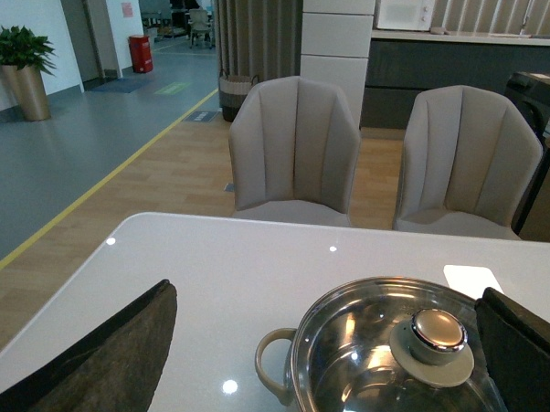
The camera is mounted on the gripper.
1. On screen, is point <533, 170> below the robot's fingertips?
No.
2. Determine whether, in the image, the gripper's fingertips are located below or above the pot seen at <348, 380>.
In the image, the gripper's fingertips are above the pot seen at <348, 380>.
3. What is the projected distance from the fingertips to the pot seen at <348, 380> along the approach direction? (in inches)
Estimated 7.3 in.
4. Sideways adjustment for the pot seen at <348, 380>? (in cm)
Approximately 5.6 cm to the right.
